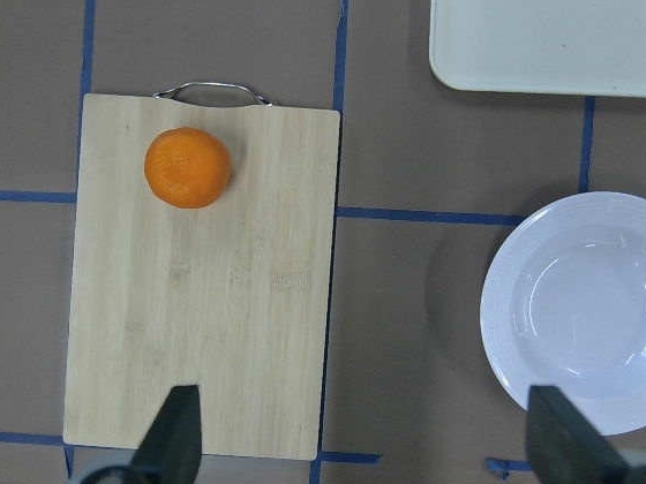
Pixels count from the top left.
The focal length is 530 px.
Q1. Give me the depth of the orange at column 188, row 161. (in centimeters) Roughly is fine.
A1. That's 44 centimeters.

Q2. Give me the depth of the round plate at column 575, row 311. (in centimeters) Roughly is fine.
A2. That's 52 centimeters.

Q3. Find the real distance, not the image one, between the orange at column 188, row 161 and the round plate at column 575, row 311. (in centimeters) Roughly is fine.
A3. Roughly 39 centimeters in a straight line.

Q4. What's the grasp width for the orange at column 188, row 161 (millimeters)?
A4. 71 millimeters

